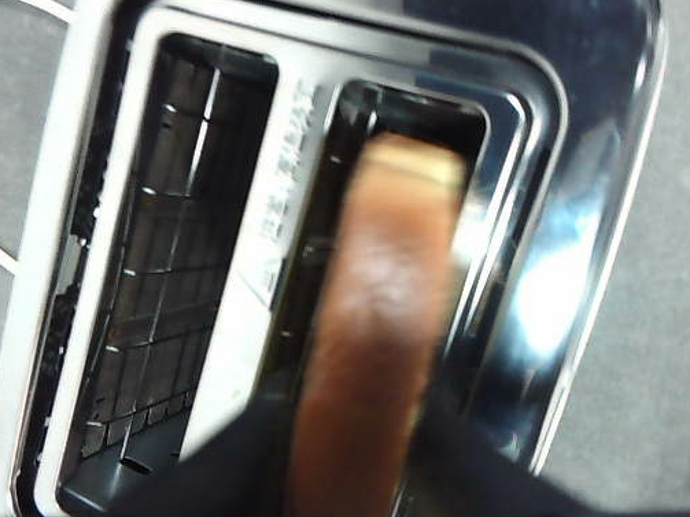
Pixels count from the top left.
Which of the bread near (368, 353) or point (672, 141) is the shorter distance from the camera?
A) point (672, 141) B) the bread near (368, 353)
B)

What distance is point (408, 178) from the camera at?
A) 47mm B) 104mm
B)

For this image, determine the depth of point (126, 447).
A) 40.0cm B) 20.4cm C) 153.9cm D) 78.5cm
B)

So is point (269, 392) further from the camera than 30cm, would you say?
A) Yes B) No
B)

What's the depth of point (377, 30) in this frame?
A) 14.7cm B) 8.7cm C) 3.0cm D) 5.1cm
A)

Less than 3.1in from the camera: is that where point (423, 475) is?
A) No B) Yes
A)

